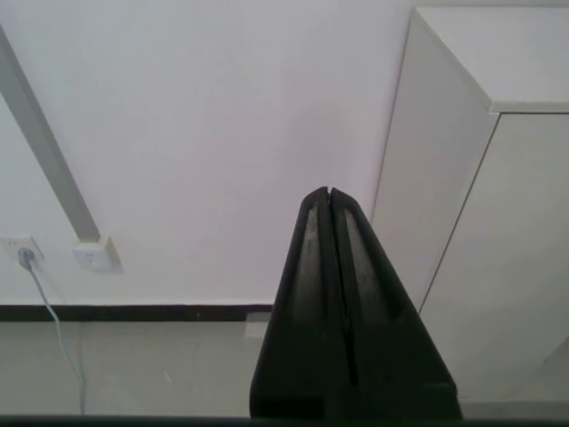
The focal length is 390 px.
Q1. What distance is the spot at pixel 479,350 from the camera at?
[A] 35.1 cm
[B] 9.8 cm
[C] 66.5 cm
[D] 18.5 cm
A1. C

Q2. Does the spot at pixel 407,52 appear closer to the camera than the spot at pixel 230,354 in this picture?
[A] Yes
[B] No
A2. A

Q3. delta depth the spot at pixel 218,359 vs the spot at pixel 130,74?
[A] 41.6 cm
[B] 96.1 cm
[C] 63.2 cm
A3. A

